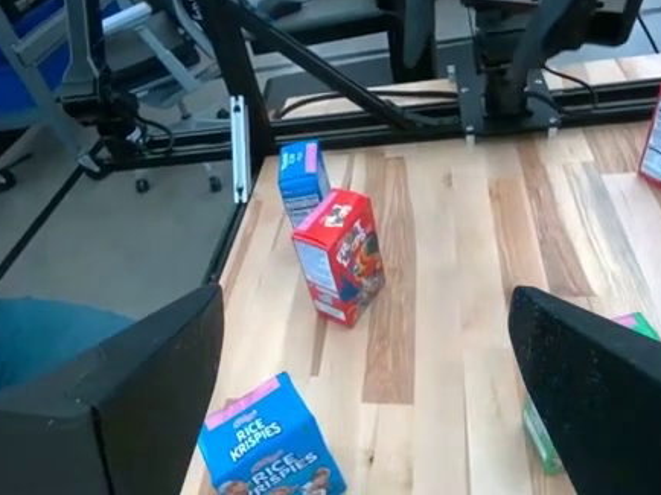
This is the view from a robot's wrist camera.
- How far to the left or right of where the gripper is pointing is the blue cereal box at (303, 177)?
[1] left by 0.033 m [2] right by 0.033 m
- 1
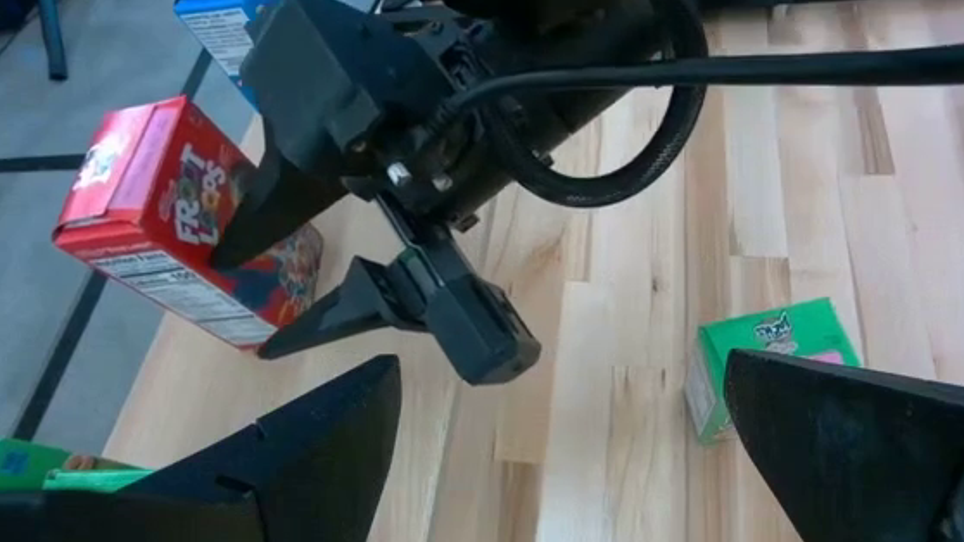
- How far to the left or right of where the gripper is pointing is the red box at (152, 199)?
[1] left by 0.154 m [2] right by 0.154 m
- 1
